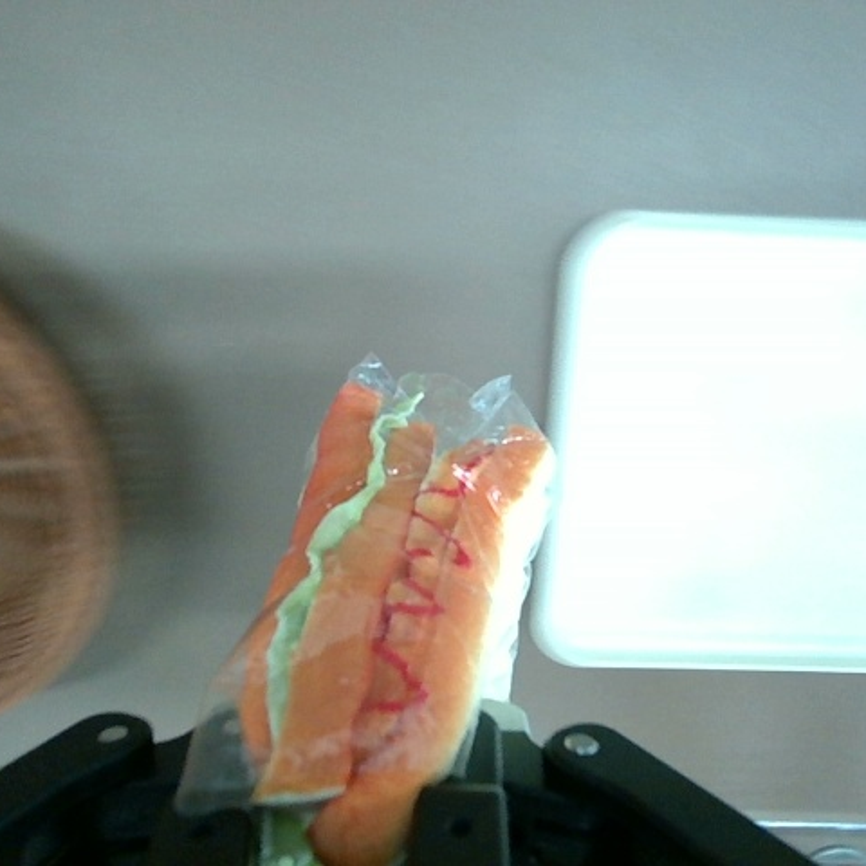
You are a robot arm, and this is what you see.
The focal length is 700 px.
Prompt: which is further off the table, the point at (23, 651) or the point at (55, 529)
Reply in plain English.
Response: The one that's higher is the point at (23, 651).

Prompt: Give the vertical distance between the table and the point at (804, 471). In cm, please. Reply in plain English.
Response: Measured up from the table, the point at (804, 471) is at 0 cm.

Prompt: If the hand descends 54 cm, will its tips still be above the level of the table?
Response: no

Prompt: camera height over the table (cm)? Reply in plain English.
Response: The lens's height over the table is 37 cm.

